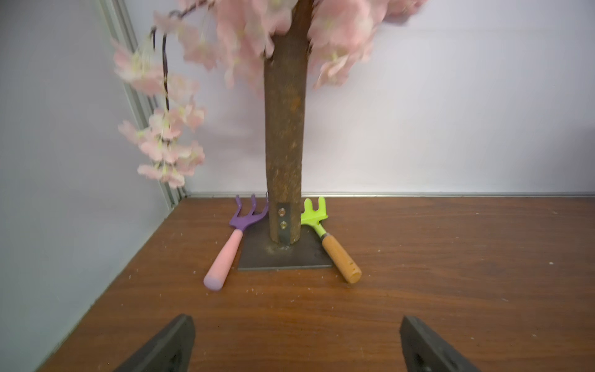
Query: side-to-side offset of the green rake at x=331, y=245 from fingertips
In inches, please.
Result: right 2.0
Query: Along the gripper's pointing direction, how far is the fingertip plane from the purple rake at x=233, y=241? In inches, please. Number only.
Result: 7.9
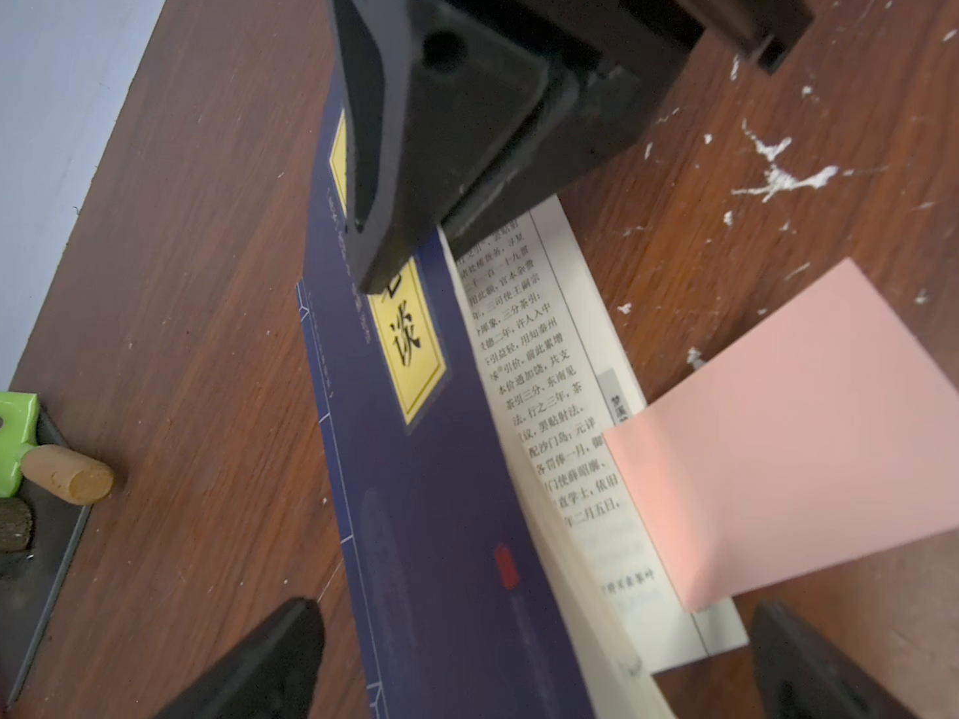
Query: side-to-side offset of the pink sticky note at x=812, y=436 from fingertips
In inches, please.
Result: right 2.9
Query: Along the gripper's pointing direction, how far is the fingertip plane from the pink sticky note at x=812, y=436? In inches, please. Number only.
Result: 1.2
